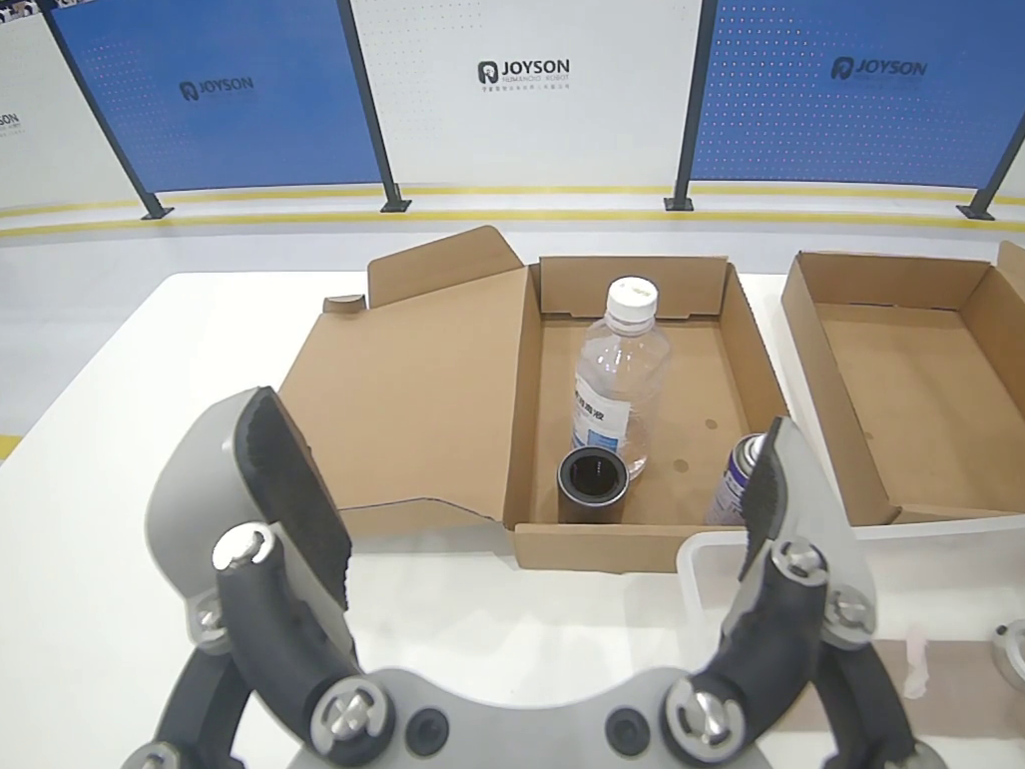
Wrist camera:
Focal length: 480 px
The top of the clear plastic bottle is 18.4 centimeters above the table.
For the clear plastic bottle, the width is 5.7 centimeters.
